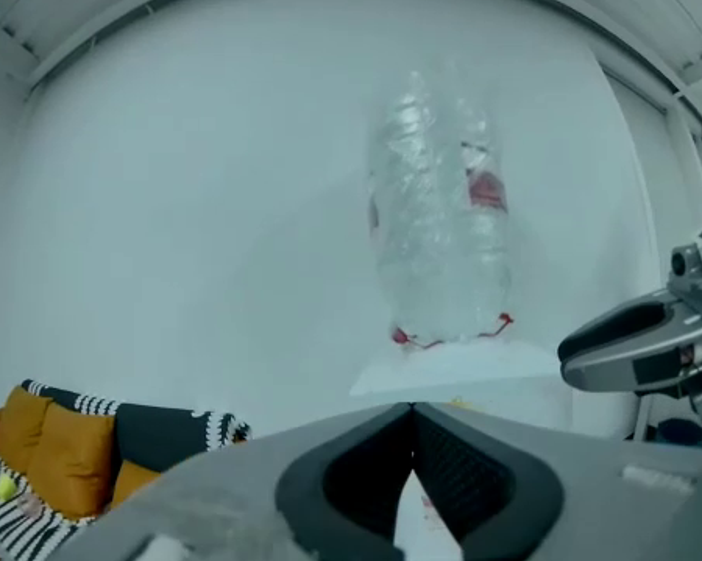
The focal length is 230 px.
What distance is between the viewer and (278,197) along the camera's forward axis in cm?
63.0

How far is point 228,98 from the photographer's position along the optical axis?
2.143ft

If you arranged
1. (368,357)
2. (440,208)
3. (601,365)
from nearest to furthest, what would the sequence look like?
(601,365), (440,208), (368,357)

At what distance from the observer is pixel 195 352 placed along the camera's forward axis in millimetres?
621

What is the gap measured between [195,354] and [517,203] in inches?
41.70

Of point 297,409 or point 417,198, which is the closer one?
point 417,198

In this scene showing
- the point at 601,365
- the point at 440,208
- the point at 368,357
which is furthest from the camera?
the point at 368,357

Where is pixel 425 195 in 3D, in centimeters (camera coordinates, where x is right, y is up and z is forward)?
(10.1, 12.2, 31.0)

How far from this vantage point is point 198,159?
647 millimetres

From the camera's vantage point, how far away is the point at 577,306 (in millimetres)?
572

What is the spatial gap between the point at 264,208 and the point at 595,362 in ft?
2.322

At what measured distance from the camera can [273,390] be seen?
60.4 centimetres

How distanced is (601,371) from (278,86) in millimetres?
973

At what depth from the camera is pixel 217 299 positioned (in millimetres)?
625

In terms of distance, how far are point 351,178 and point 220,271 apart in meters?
0.436

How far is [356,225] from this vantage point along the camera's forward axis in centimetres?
61.4

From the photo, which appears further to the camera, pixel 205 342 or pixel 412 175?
pixel 205 342

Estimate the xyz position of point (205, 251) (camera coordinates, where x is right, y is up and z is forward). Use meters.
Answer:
(-0.411, 0.079, 0.633)

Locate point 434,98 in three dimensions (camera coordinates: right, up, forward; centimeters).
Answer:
(12.2, 29.7, 30.9)

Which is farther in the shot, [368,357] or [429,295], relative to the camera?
[368,357]

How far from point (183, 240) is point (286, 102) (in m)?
0.513

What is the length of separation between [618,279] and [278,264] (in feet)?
4.011

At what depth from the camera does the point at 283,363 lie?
1.992ft
